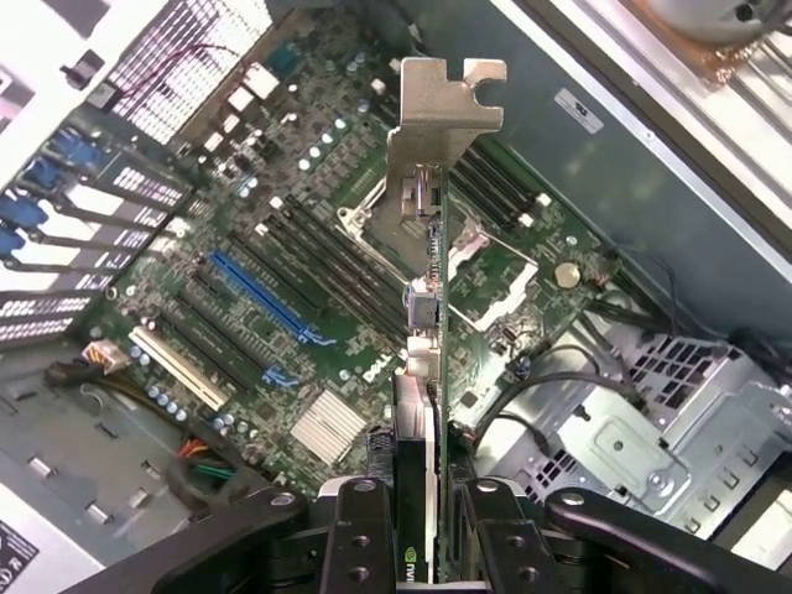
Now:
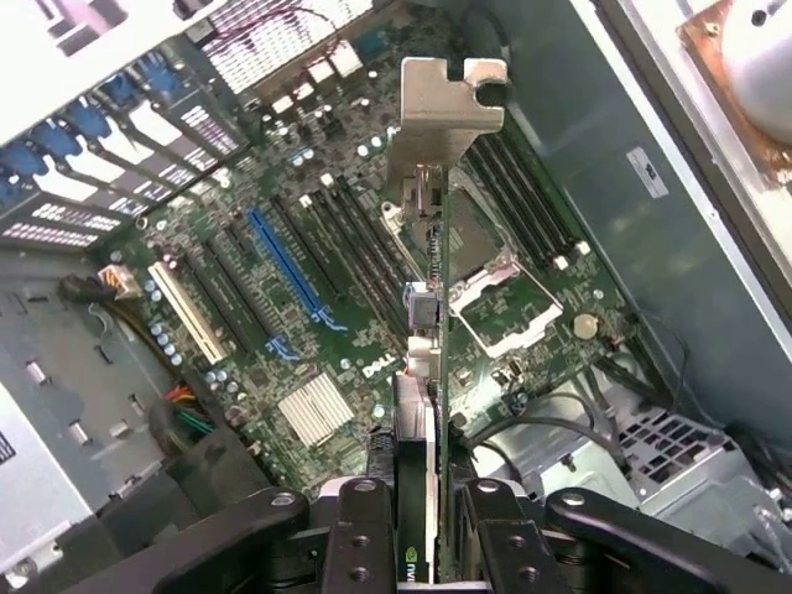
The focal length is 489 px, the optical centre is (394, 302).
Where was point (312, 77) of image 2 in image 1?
[234, 107]
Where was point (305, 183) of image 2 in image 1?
[257, 212]
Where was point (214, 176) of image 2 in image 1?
[169, 229]
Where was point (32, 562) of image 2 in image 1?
out of view
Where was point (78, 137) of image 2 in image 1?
[18, 231]
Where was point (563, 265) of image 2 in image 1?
[529, 221]
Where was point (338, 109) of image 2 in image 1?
[269, 131]
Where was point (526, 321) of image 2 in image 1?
[507, 286]
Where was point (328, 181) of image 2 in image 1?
[278, 203]
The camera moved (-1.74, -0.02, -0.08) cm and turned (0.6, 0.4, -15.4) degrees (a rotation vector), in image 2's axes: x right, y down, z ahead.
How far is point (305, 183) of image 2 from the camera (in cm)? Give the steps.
Match in image 1: (257, 212)
Lens distortion: small
With the camera's turn undone = (257, 212) rotated by (-0.6, -0.4, 15.4) degrees = (282, 184)
Shift in x = 282 - 305 = -23 px
Pixels from centre = 282 - 394 = -112 px
Depth = (focal length * move right - pixels from centre * move ahead) / shift = (489 * (-1.74) - (-112) * (-0.08)) / (-23) = (-850.86 - 8.96) / (-23) = -859.82 / (-23) = 37.4 cm
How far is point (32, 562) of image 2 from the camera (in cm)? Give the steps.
Match in image 1: out of view, so can't triangulate
Depth ~ 22.9 cm
